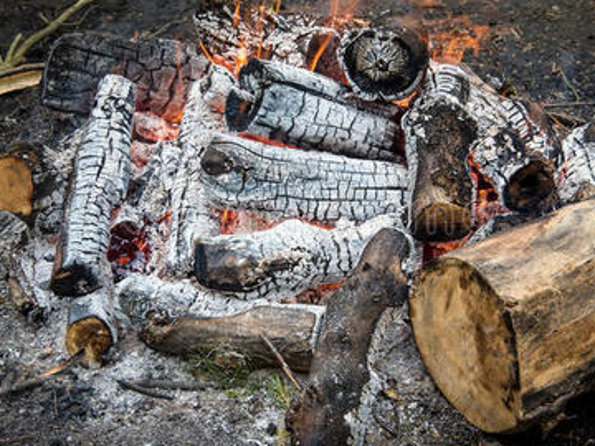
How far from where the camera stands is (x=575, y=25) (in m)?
5.12

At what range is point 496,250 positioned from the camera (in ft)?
7.58

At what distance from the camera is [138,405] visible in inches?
105

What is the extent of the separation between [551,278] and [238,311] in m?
1.32

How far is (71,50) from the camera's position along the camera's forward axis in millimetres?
3705

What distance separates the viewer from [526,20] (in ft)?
17.1

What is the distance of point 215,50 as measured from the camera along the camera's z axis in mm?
3807

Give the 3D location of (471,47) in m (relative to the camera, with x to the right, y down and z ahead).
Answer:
(1.38, -1.39, 4.91)

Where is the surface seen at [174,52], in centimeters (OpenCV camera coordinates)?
(-77, -107, 392)

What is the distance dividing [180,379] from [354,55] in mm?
1714

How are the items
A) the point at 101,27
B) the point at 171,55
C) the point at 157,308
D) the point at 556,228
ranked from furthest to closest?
1. the point at 101,27
2. the point at 171,55
3. the point at 157,308
4. the point at 556,228

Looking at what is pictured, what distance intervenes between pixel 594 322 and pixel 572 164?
1.18 meters

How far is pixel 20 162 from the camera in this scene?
3.22 metres

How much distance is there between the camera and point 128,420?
8.58 feet

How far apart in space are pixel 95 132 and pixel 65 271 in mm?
830

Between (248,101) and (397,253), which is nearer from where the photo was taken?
(397,253)

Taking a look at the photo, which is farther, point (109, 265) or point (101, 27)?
point (101, 27)

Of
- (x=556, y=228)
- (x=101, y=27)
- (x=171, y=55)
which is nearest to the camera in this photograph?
(x=556, y=228)

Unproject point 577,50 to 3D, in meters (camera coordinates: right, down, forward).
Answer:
(2.19, -1.35, 4.83)

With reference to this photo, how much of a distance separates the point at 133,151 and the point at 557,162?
91.5 inches

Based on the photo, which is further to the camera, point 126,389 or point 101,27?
point 101,27

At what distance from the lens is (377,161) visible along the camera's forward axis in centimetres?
324

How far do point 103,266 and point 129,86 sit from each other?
45.0 inches
